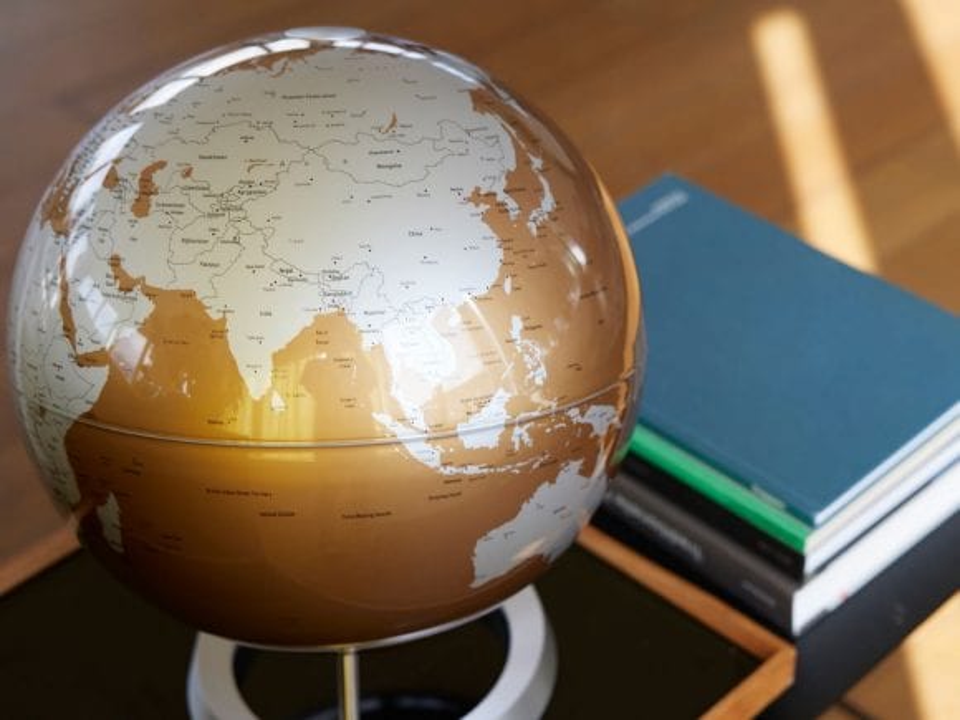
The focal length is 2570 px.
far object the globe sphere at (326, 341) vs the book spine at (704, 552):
book spine
